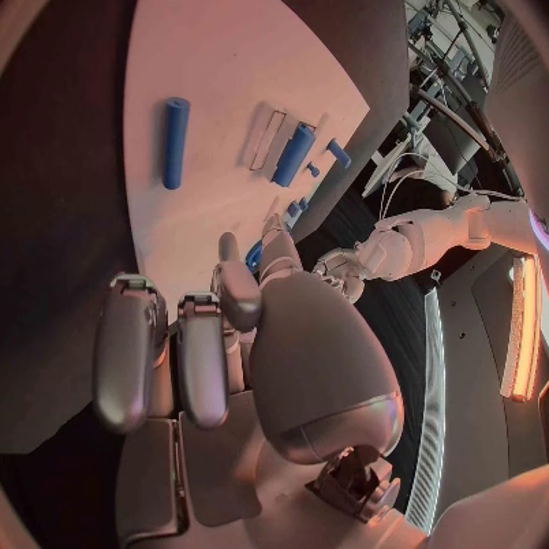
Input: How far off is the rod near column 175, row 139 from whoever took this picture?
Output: ~91 mm
